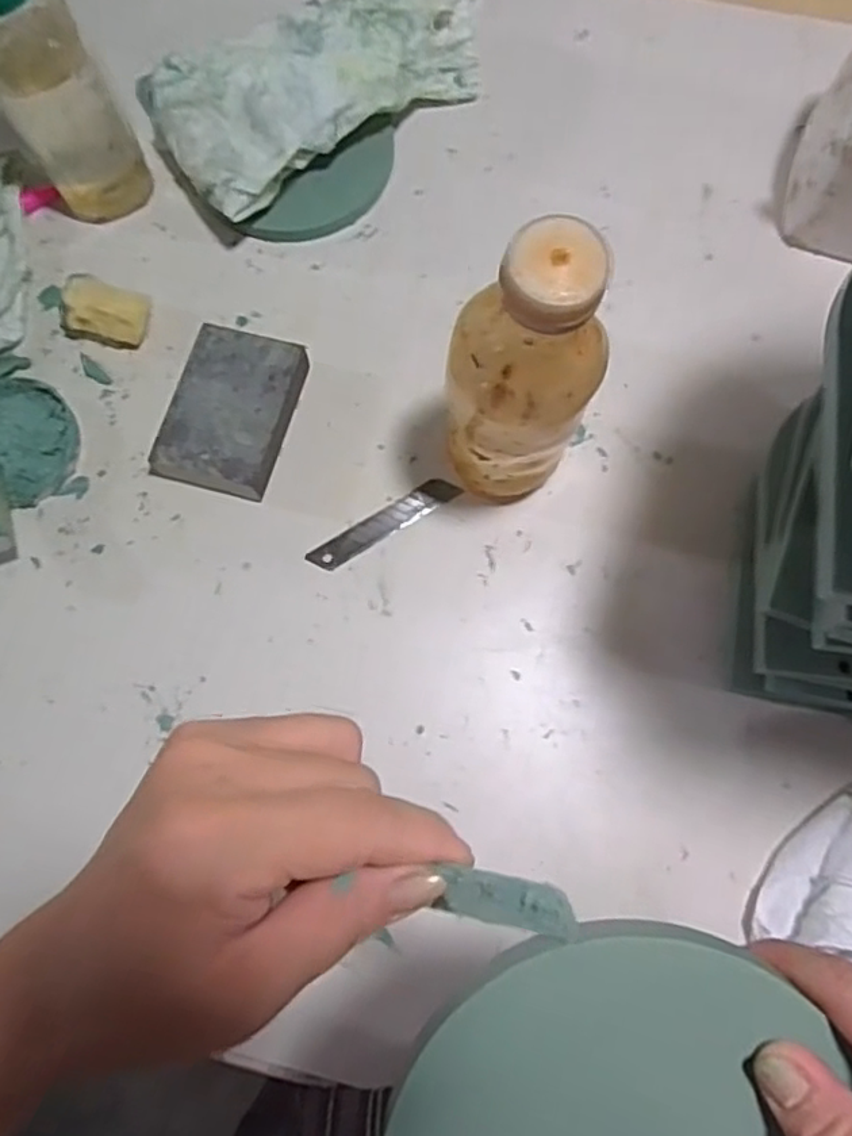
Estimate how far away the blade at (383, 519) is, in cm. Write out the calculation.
Endpoints: (313, 565), (452, 483)
True size: about 9.9 cm
Size in pixels = sqrt((452 - 313)^2 + (565 - 483)^2) = 161 px
Focal length: about 770 px
Distance from the camera = focal length * true size / size in pixels = 770 * 9.9 / 161 = 47.3 cm
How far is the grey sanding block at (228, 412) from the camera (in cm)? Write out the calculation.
Endpoints: (257, 334), (200, 487)
True size: about 10.1 cm
Size in pixels = sqrt((257 - 200)^2 + (487 - 334)^2) = 163 px
Distance from the camera = focal length * true size / size in pixels = 770 * 10.1 / 163 = 47.7 cm
